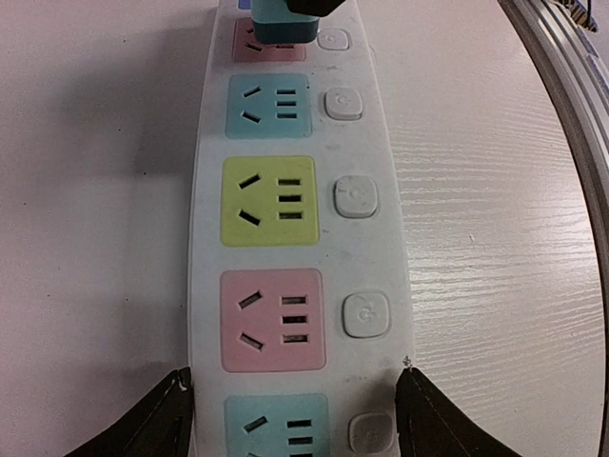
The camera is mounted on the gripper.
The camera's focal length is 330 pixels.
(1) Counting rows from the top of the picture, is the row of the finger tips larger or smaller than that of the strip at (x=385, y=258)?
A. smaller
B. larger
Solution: B
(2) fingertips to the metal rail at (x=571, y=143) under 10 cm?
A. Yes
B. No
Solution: B
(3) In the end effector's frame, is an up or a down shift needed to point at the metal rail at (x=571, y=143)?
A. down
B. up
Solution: B
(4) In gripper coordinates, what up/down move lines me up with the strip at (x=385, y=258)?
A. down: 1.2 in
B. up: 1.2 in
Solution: B
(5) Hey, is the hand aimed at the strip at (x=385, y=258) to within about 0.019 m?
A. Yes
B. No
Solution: B
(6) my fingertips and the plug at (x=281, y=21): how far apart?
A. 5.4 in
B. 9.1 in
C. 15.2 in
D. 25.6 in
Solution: A
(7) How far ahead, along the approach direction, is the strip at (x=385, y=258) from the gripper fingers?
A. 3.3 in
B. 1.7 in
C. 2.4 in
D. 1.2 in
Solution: D
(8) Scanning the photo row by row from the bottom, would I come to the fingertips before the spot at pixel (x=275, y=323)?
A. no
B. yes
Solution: B
